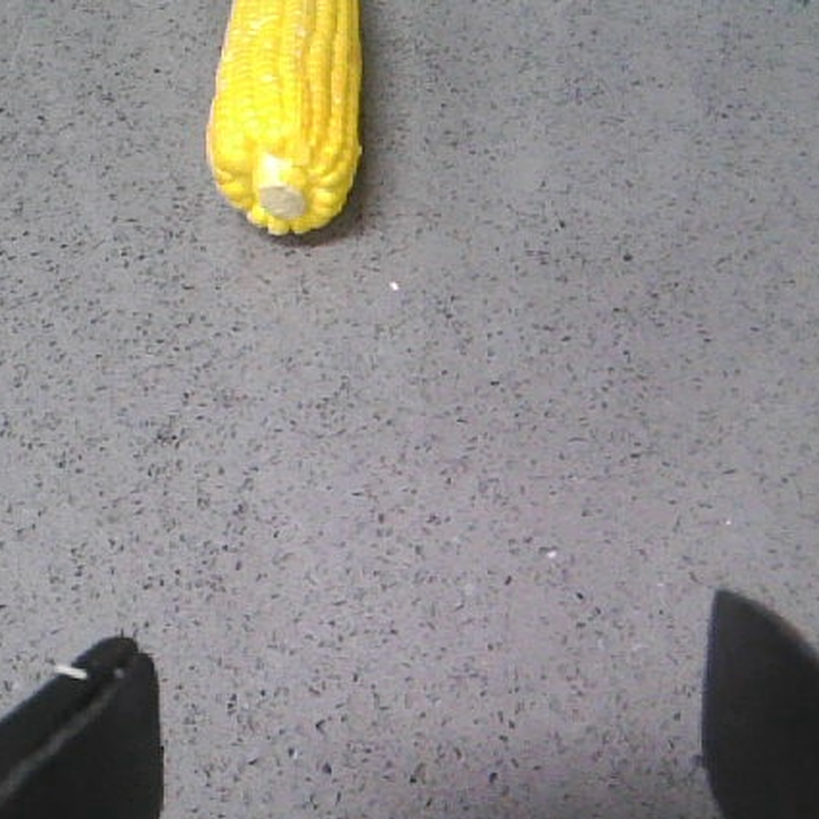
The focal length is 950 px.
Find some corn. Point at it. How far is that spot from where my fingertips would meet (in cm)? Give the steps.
Where the fingertips would meet: pixel (444, 700), depth ≈ 11.7 cm
Corn: pixel (286, 112), depth ≈ 30.7 cm
Ahead = object depth - fingertip depth = 30.7 - 11.7 = 19.0 cm
Right of the fingertips ≈ -4.6 cm
Down from the fingertips ≈ -13.7 cm
Distance = √(ahead² + right² + down²) = √(19.0² + (-4.6)² + (-13.7)²) = 23.9 cm
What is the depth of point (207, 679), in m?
0.253
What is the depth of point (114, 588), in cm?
26.7
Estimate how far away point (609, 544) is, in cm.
27.6
